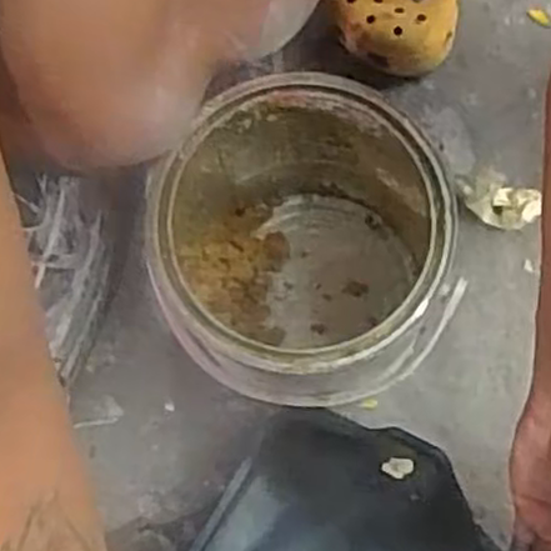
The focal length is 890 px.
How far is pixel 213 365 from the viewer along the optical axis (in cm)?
53.7

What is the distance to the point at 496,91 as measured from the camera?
2.261ft

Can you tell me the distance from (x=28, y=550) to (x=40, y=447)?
0.033m

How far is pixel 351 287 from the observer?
0.656 m

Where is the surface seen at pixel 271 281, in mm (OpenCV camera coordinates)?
(-3, 4, 658)

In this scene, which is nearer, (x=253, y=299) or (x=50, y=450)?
(x=50, y=450)

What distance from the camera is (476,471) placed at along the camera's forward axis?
0.621 m

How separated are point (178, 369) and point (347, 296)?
134mm

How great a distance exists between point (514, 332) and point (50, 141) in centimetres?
43.6

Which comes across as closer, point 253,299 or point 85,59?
point 85,59

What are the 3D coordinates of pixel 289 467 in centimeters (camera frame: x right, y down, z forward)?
(0.9, 12.9, 60.5)

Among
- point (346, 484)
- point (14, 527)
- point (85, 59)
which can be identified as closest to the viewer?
point (85, 59)

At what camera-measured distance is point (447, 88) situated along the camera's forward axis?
694mm

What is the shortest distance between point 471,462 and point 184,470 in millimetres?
200

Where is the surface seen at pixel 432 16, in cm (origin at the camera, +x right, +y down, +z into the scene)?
(12.0, -19.7, 67.0)

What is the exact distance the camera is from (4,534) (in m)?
0.296

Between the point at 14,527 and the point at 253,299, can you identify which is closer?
the point at 14,527

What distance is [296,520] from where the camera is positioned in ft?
1.939

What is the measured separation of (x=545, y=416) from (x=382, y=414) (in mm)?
154

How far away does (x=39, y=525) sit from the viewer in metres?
0.309

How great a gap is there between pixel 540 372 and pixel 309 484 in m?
0.186

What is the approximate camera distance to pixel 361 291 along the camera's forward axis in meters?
0.655

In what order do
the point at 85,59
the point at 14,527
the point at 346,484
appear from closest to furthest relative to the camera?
the point at 85,59
the point at 14,527
the point at 346,484
